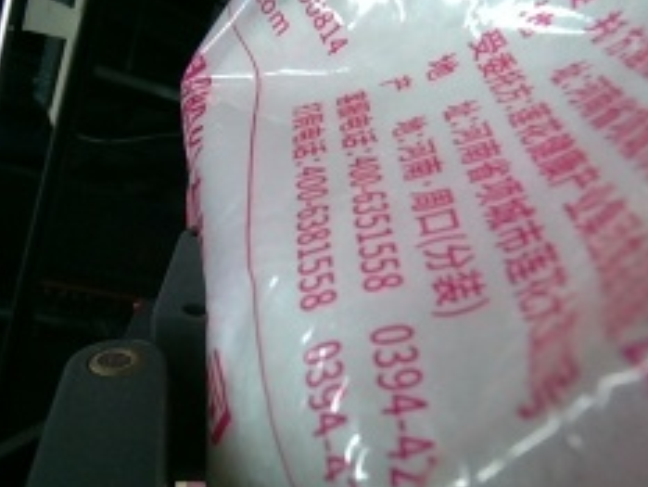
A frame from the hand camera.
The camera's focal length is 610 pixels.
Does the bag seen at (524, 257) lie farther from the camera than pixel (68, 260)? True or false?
False
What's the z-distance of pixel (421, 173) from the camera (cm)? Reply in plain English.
From where the picture was taken, pixel (421, 173) is about 8.4 cm away.
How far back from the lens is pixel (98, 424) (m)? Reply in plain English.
The camera sees pixel (98, 424) at a depth of 0.068 m.
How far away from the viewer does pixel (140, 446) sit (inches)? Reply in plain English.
The camera is separated from pixel (140, 446) by 2.6 in.
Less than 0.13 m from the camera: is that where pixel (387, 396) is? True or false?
True
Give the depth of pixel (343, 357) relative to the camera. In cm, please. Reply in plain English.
From the viewpoint of this photo, pixel (343, 357) is 6.7 cm away.
